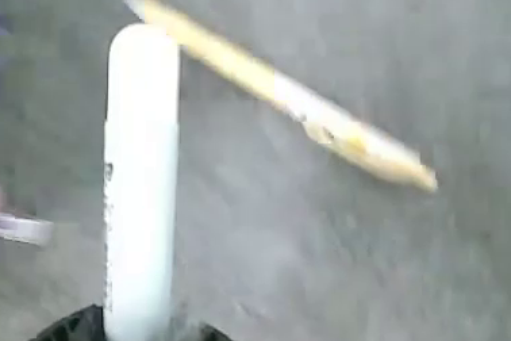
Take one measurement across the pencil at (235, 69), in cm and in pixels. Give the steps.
True size ≈ 15.6 cm
Edges: (125, 4), (437, 189)
Size in the image = √((437 - 125)² + (189 - 4)²) = 363 px
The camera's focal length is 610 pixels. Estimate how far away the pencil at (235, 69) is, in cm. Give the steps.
Distance from the camera = focal length × true size / size in the image = 610 × 15.6 / 363 = 26.2 cm
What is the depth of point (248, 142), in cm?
26.4
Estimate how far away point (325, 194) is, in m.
0.265
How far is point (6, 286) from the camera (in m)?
0.265
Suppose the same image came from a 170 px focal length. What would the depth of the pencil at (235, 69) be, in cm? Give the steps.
Distance from the camera = focal length × true size / size in the image = 170 × 15.6 / 363 = 7.3 cm
